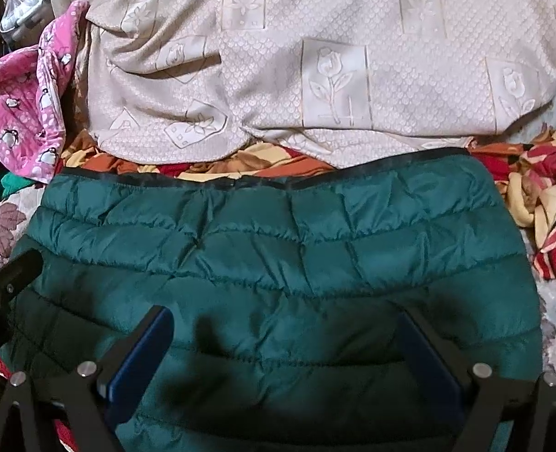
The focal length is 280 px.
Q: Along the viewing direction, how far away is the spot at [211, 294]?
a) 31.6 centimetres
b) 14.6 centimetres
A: b) 14.6 centimetres
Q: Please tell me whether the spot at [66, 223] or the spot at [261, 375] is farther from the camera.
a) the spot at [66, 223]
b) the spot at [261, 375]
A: a) the spot at [66, 223]
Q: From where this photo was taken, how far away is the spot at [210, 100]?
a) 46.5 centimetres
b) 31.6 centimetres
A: a) 46.5 centimetres
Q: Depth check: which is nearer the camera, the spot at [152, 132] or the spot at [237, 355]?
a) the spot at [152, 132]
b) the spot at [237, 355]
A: b) the spot at [237, 355]
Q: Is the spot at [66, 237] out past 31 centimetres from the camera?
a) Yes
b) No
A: b) No
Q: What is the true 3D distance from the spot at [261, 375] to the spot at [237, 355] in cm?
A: 1.6 centimetres
